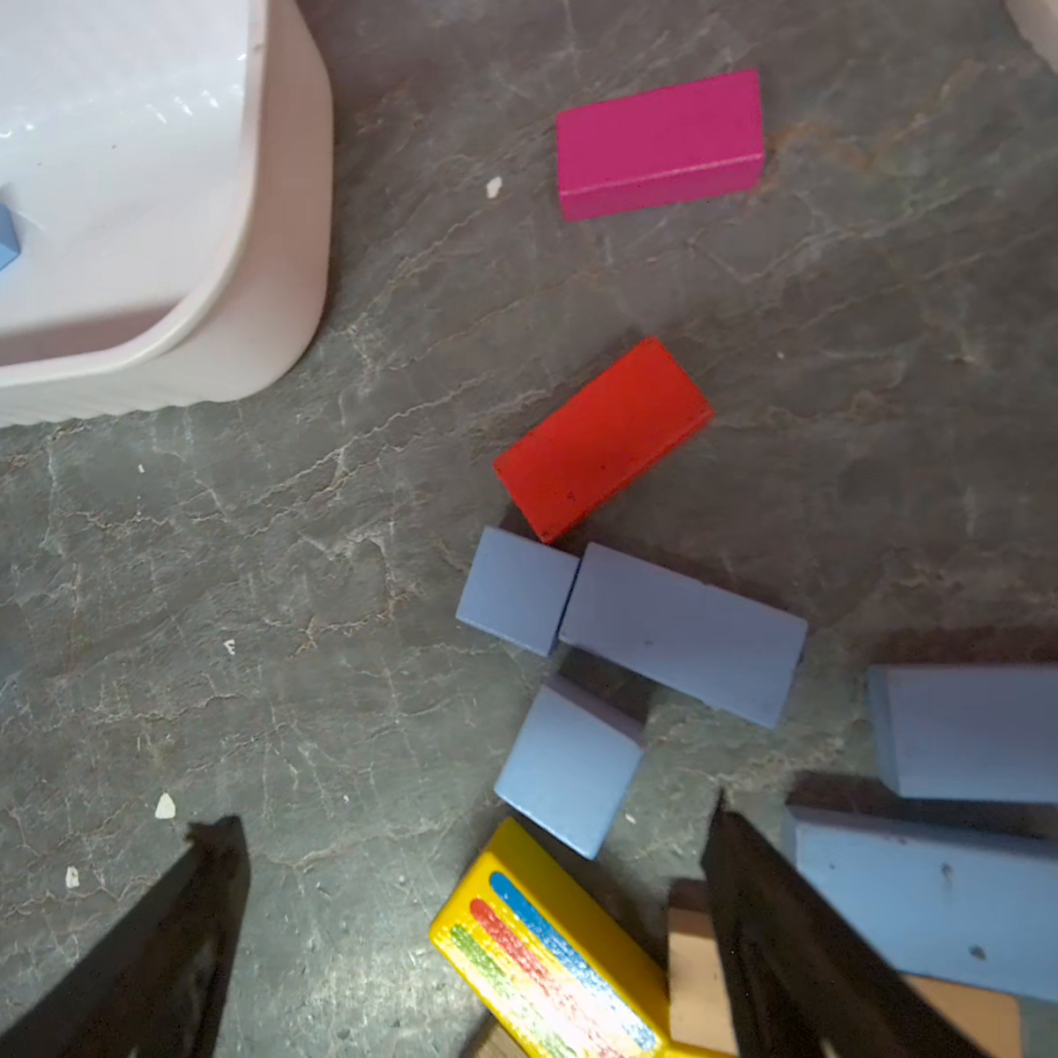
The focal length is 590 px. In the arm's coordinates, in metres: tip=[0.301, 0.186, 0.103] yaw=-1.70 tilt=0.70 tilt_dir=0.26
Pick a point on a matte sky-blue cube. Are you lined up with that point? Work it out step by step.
Matte sky-blue cube: pixel (577, 751)
Spot straight below the gripper: (547, 770)
Gap right in the picture: about 0.007 m
Gap up in the picture: about 0.005 m
Picture right, in the arm's axes = (cos(yaw), sin(yaw)) = (cos(-1.70), sin(-1.70)) = (-0.129, -0.992)
Picture up, in the arm's axes = (-sin(yaw), cos(yaw)) = (0.992, -0.129)
Move = gap right * picture right + gap up * picture up = 0.007 * (-0.129, -0.992) + 0.005 * (0.992, -0.129) = (0.004, -0.008) m
New position = tip + move = (0.301, 0.186) + (0.004, -0.008) = (0.305, 0.178) m
Distance to move = sqrt(0.004^2 + (-0.008)^2) = 0.009 m
Lined up (within 0.02 m)? 0.009 < 0.02, so yes
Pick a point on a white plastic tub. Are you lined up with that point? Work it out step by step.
White plastic tub: pixel (142, 122)
Spot straight below the gripper: (547, 770)
Gap right in the picture: about -0.177 m
Gap up in the picture: about 0.236 m
Picture right, in the arm's axes = (cos(yaw), sin(yaw)) = (cos(-1.70), sin(-1.70)) = (-0.129, -0.992)
Picture up, in the arm's axes = (-sin(yaw), cos(yaw)) = (0.992, -0.129)
Move = gap right * picture right + gap up * picture up = -0.177 * (-0.129, -0.992) + 0.236 * (0.992, -0.129) = (0.257, 0.145) m
New position = tip + move = (0.301, 0.186) + (0.257, 0.145) = (0.558, 0.331) m
Distance to move = sqrt(0.257^2 + 0.145^2) = 0.295 m
Lined up (within 0.02 m)? 0.295 >= 0.02, so no
